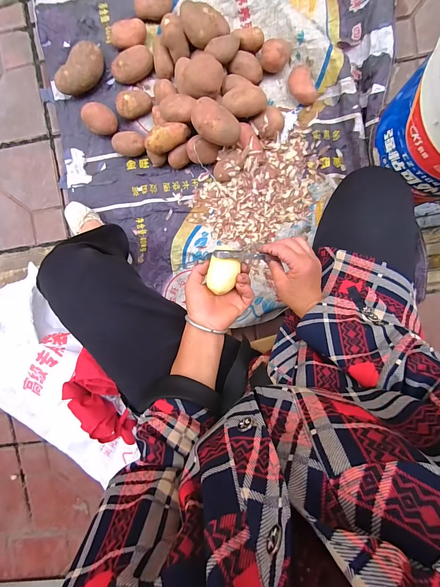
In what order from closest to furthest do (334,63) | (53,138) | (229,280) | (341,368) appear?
(341,368) → (229,280) → (334,63) → (53,138)

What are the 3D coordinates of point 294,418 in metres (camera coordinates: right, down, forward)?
(0.068, 0.113, 0.252)

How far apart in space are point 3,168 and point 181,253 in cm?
59.5

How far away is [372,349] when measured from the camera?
1.213 ft

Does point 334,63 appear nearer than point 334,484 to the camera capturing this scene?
No

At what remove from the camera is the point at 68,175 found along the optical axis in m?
0.805

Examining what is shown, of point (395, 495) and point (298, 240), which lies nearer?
point (395, 495)

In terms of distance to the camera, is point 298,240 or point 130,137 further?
point 130,137

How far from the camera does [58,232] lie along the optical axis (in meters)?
0.827

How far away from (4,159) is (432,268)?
4.151 feet

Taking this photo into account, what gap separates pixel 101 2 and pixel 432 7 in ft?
2.800

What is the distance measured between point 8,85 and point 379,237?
1068 mm

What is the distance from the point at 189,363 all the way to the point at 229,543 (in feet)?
0.806

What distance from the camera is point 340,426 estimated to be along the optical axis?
22.4cm

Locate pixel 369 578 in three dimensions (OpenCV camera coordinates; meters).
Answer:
(0.072, 0.137, 0.134)

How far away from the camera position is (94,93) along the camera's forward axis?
2.558ft

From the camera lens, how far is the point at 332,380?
36.7cm

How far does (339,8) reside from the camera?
27.91 inches

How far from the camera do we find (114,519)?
0.272 meters

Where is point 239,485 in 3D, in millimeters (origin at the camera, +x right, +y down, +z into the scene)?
(14, 139, 201)

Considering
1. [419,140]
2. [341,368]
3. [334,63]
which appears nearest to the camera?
[341,368]

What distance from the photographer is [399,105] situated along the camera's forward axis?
60.9 centimetres

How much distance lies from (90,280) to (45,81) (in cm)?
76.5
